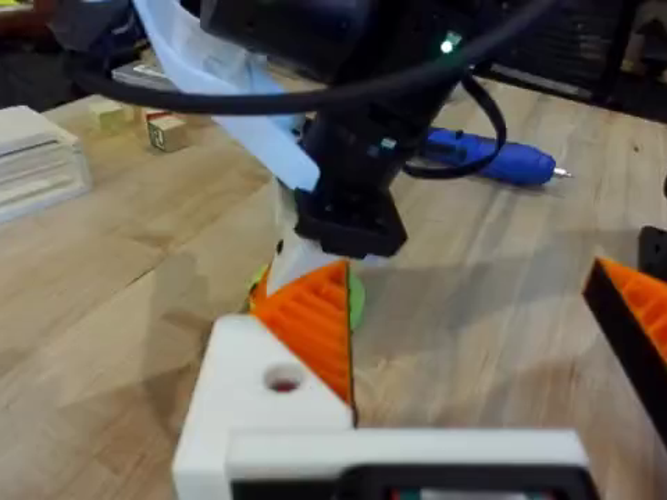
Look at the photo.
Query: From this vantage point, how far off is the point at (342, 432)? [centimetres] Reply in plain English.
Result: Estimated at 8.7cm.
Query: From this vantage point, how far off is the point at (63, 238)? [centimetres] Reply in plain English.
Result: Estimated at 44.6cm.
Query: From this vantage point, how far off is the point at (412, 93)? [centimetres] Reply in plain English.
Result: Estimated at 23.6cm.
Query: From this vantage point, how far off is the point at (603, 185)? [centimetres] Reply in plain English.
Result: Estimated at 62.0cm.
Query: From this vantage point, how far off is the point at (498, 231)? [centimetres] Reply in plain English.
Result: Estimated at 51.4cm.
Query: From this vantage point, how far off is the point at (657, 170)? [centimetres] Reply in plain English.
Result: Estimated at 67.3cm.
